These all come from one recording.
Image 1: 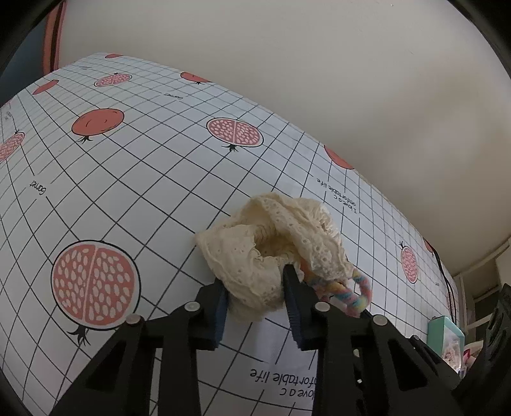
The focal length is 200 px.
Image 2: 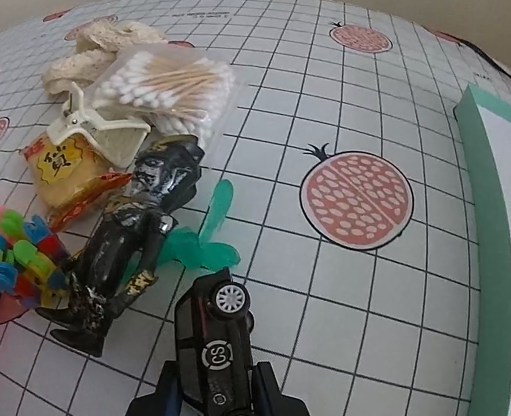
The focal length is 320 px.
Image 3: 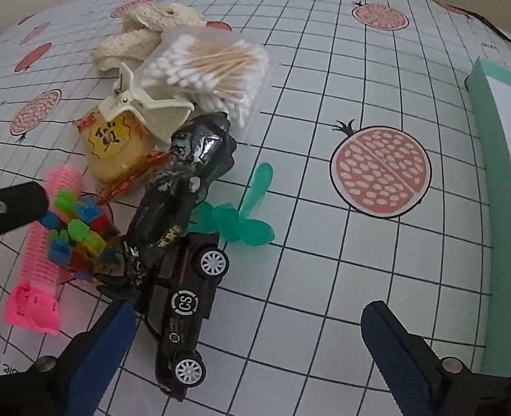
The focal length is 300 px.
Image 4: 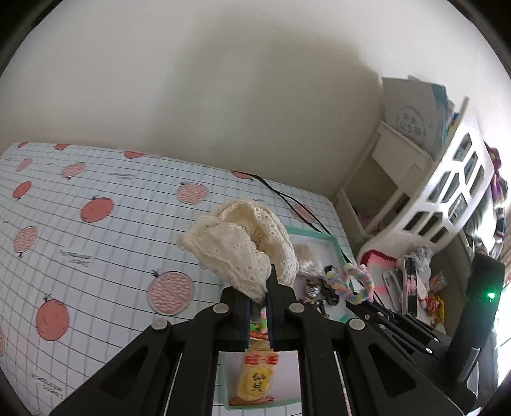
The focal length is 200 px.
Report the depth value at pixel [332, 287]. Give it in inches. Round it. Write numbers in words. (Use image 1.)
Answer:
Five inches.
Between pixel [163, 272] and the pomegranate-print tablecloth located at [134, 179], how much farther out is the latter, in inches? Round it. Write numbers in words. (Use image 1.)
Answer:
One inch.
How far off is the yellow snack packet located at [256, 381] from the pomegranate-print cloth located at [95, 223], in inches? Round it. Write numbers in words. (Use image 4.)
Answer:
Thirteen inches.
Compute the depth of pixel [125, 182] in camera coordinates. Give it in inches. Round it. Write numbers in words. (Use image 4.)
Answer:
Thirteen inches.
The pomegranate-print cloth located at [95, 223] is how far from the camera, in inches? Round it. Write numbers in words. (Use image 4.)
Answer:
Ten inches.
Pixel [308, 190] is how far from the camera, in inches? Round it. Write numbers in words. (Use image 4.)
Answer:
Twenty-five inches.
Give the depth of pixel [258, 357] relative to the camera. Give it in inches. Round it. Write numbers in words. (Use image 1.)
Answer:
Four inches.
